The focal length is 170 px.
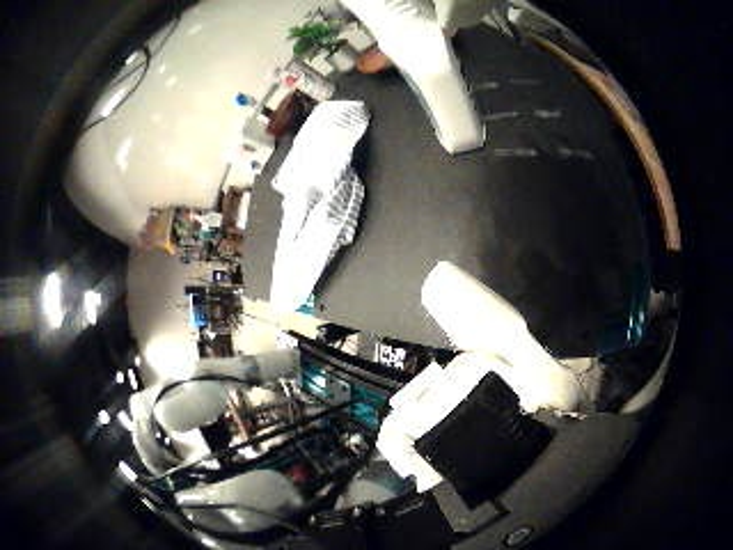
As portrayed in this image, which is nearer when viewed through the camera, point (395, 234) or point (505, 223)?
point (505, 223)

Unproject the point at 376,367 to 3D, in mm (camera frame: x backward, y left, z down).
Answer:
(-328, -26, 199)

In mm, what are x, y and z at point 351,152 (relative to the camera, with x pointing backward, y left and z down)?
(-232, 19, -180)

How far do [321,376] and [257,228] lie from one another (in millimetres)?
574

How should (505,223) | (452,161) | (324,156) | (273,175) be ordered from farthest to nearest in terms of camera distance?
(273,175)
(324,156)
(452,161)
(505,223)

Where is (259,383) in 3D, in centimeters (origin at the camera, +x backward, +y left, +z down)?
(-39.5, 29.9, 32.4)

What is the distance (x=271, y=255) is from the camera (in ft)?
1.574

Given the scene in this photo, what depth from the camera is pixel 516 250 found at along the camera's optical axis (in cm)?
13.3

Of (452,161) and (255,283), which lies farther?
(255,283)

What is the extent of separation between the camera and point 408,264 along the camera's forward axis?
209 millimetres

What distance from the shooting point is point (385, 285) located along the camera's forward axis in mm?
229

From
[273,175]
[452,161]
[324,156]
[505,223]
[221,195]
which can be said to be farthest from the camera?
[221,195]

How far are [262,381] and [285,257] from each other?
366mm

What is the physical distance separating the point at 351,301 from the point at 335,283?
46 millimetres

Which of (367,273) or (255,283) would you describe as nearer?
(367,273)

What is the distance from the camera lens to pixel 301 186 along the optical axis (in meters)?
0.253

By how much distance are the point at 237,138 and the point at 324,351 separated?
0.839 metres

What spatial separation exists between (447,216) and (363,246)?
0.412 ft

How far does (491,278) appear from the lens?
149mm

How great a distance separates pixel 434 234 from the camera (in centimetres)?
19.1

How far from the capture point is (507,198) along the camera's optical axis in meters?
0.137

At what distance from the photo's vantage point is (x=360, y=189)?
244 mm

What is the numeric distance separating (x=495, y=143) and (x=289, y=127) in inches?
25.36
